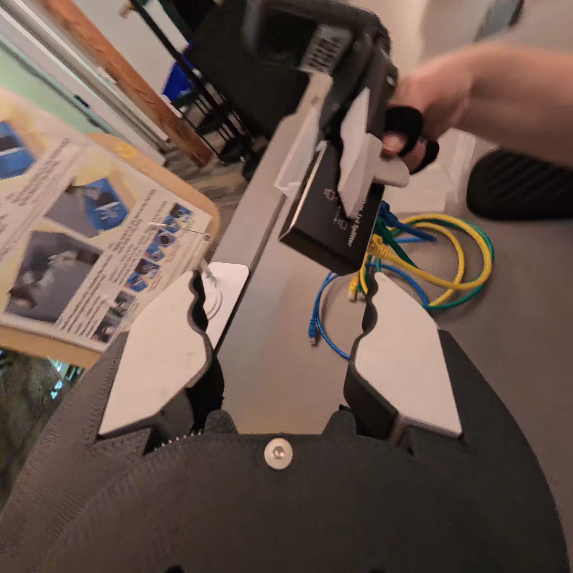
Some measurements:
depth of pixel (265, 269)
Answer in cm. I'd say 53.1 centimeters.
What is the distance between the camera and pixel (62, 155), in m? It's about 0.344 meters away.
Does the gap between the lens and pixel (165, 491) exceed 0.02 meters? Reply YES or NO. YES
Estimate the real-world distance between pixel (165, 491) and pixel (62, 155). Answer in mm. Best guess: 479 millimeters.
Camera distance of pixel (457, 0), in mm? 624 millimeters, roughly.
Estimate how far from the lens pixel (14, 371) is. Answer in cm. Maybe 348.0 centimeters.
